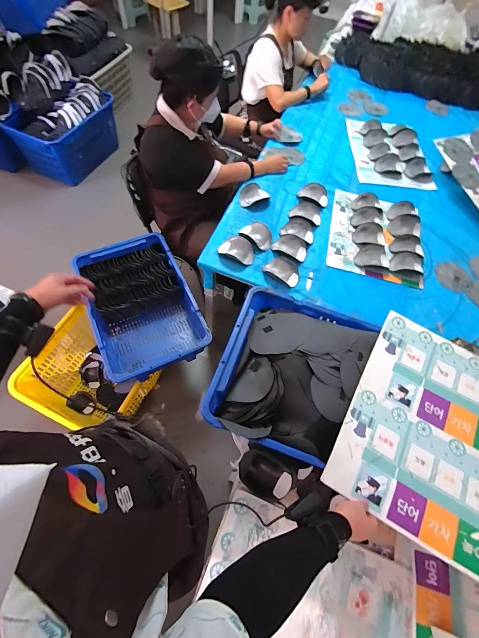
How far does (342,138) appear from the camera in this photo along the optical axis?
5.382 ft

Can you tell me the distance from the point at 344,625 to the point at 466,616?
10.47 inches

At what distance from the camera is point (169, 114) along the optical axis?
47.02 inches

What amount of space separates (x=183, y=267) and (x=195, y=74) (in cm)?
78.6

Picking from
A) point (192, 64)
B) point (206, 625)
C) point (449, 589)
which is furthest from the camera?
point (192, 64)

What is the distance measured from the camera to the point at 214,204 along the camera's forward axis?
1.385m

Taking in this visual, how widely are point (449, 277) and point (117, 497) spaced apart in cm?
139.6

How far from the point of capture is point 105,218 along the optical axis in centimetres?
193.8

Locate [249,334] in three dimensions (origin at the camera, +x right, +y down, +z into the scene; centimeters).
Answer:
(2.9, 4.8, 85.9)

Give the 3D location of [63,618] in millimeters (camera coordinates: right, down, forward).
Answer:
(-134, 229, 212)

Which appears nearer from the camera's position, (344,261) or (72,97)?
(344,261)

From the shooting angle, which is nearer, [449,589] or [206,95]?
[449,589]

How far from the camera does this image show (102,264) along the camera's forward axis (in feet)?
4.492

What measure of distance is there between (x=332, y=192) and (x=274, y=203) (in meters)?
0.298

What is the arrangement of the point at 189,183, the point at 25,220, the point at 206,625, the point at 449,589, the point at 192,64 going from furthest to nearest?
the point at 25,220 > the point at 189,183 > the point at 192,64 > the point at 449,589 > the point at 206,625

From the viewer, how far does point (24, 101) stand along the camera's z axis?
77.45 inches

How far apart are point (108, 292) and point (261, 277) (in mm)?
681

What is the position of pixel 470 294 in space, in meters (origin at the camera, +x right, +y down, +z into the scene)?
(0.924, -0.094, 1.190)

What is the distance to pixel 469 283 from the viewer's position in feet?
3.995

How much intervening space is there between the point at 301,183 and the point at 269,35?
3.267ft

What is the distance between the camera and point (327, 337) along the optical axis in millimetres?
843

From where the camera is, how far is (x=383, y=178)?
4.905 feet

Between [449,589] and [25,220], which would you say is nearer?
[449,589]
